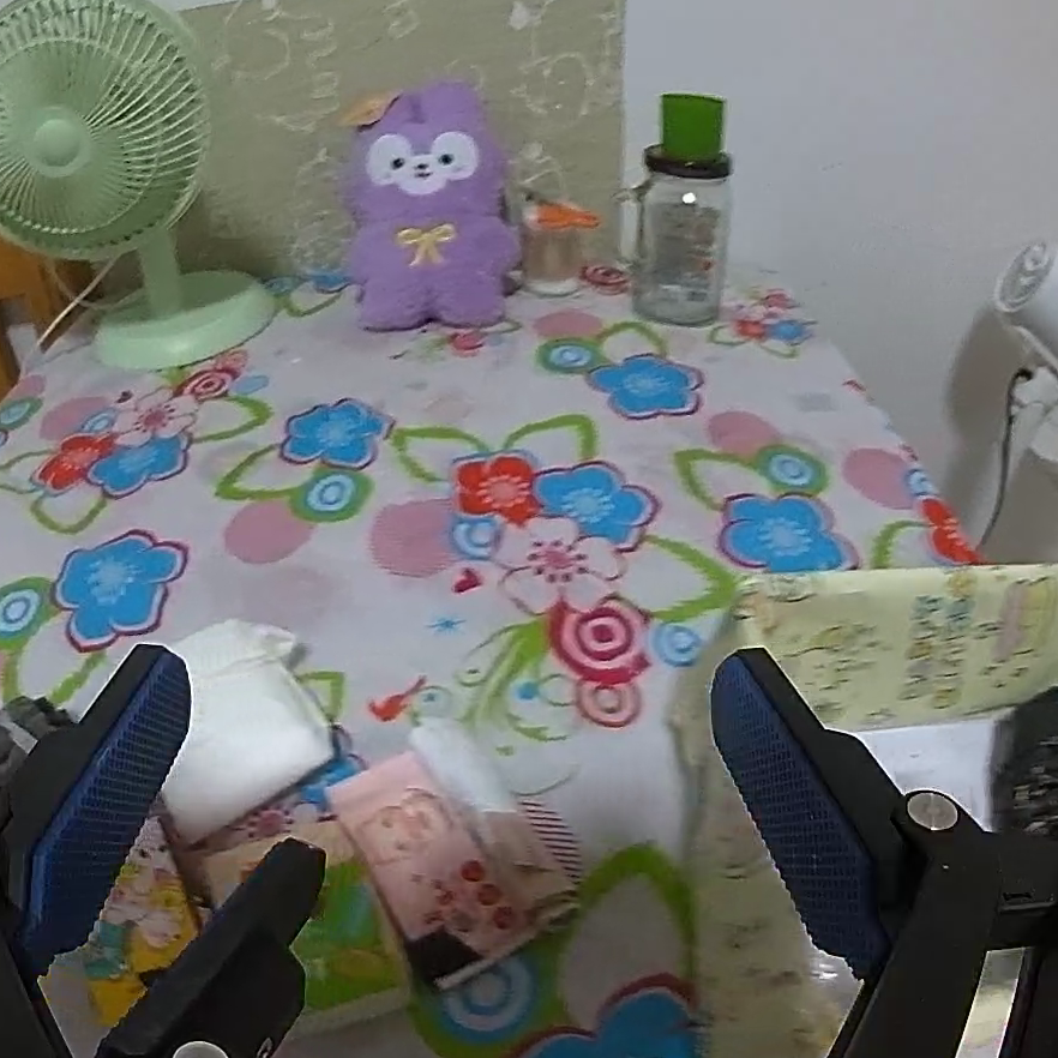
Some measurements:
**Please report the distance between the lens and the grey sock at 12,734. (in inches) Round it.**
10 in

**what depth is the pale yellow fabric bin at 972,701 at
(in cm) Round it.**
24 cm

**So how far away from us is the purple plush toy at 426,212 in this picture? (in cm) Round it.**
57 cm

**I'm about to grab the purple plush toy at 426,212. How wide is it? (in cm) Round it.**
13 cm

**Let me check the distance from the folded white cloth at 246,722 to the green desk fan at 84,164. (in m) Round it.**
0.39 m

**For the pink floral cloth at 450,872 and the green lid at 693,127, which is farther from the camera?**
the green lid

